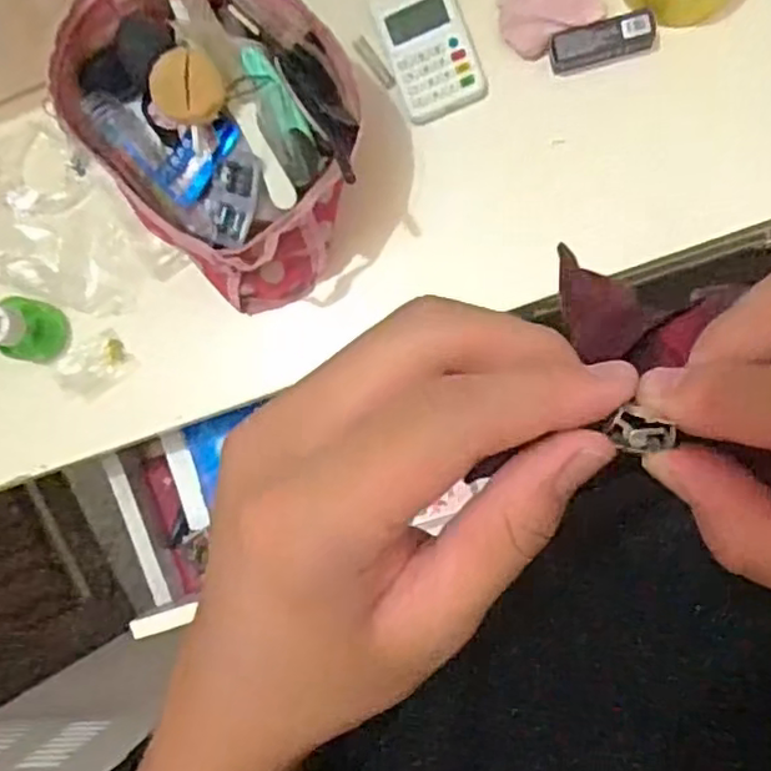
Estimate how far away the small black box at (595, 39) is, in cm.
49.9
